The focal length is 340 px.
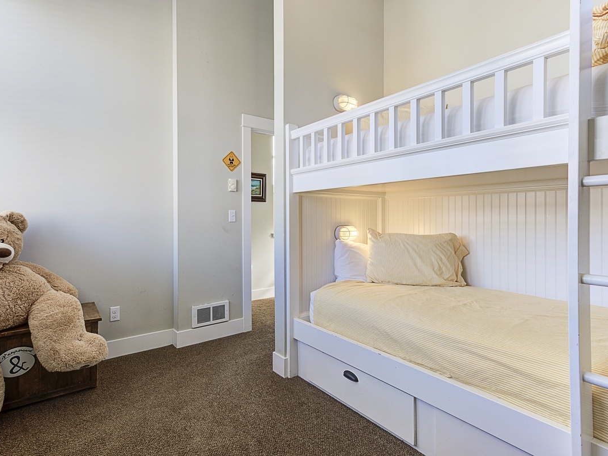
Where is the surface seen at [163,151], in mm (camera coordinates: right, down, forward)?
(-1132, -615, 2643)

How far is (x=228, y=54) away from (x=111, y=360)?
104 inches

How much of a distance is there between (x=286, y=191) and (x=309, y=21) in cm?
119

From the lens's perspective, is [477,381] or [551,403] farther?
[477,381]

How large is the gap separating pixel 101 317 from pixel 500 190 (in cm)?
267

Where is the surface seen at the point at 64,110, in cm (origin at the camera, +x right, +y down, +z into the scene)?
(-161, -79, 219)

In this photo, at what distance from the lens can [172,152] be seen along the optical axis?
2684mm

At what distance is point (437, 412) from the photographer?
1361mm

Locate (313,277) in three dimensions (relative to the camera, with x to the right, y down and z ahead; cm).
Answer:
(6, 33, 222)

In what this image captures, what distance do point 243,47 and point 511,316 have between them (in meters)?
2.90

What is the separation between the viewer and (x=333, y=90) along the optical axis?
2.47 metres

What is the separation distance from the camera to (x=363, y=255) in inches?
89.2

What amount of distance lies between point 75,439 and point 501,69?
2.33 m

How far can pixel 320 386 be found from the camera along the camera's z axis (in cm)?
196

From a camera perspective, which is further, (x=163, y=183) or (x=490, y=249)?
(x=163, y=183)

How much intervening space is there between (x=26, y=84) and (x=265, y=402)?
2438 mm

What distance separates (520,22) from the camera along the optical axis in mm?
2206

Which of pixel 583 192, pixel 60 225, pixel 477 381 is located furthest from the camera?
pixel 60 225

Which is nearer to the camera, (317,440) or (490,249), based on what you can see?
(317,440)

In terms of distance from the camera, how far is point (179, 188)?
263 centimetres

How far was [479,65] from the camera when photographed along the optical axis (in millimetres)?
1275

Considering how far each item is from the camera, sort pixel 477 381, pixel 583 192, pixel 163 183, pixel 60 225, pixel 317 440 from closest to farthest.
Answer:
pixel 583 192, pixel 477 381, pixel 317 440, pixel 60 225, pixel 163 183

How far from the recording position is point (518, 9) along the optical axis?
2.21 meters
